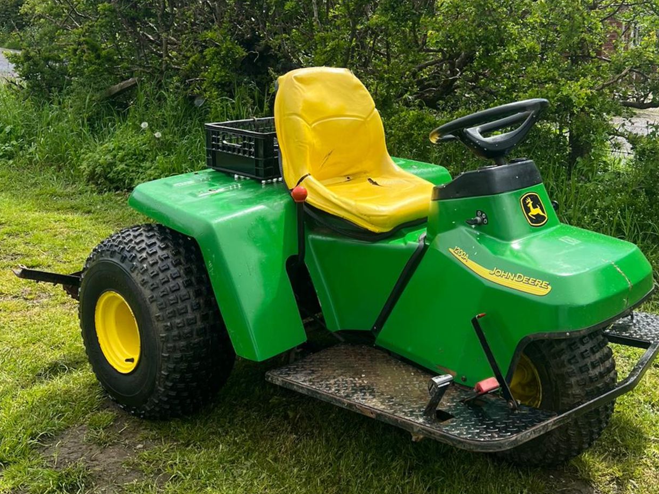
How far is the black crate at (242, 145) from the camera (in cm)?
325.0
